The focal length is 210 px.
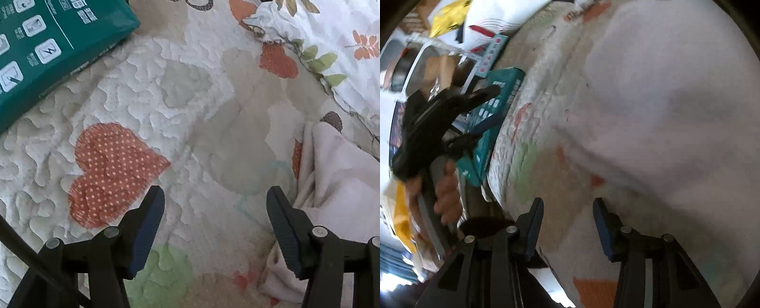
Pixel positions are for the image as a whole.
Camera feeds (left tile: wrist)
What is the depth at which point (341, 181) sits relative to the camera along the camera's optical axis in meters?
0.221

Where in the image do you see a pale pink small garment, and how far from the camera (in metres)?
[340,196], 0.198 metres

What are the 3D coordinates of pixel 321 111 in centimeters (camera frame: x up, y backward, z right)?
(7.2, -31.3, 22.9)

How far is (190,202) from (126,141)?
0.079m

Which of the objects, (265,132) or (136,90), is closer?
(136,90)

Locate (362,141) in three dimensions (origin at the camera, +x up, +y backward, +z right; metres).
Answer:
(0.017, -0.334, 0.356)

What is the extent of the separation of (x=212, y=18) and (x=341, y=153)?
0.938 ft

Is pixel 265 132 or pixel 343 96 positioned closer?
pixel 265 132

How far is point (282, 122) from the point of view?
0.888 feet

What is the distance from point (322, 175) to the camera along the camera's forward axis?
232 mm

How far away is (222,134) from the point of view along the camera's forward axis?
8.96 inches

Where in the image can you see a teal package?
[22,27]

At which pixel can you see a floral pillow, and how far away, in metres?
[357, 7], 0.228 metres

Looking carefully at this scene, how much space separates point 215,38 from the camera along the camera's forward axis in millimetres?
268

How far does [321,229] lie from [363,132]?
0.433 meters

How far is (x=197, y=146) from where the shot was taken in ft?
0.685

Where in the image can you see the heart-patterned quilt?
(157,96)

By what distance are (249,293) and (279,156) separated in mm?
168

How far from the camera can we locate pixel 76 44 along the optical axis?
148mm

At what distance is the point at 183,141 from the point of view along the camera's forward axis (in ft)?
0.636

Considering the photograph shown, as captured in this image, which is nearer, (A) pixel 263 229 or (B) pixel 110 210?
(B) pixel 110 210
